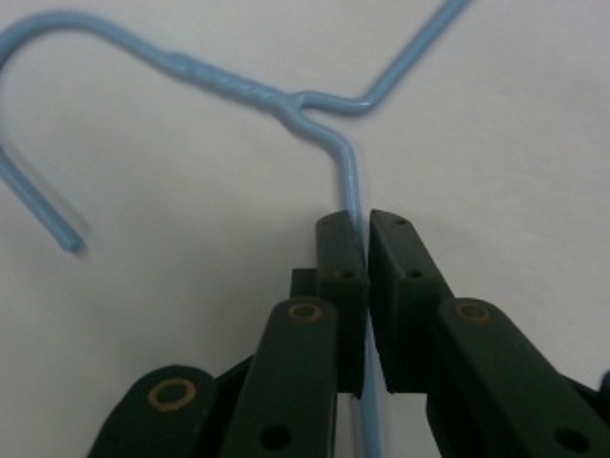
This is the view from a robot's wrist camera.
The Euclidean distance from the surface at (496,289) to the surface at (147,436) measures 10 cm.
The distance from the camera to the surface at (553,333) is 11 cm.
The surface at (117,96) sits 11 cm from the camera.
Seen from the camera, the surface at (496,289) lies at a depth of 11 cm.
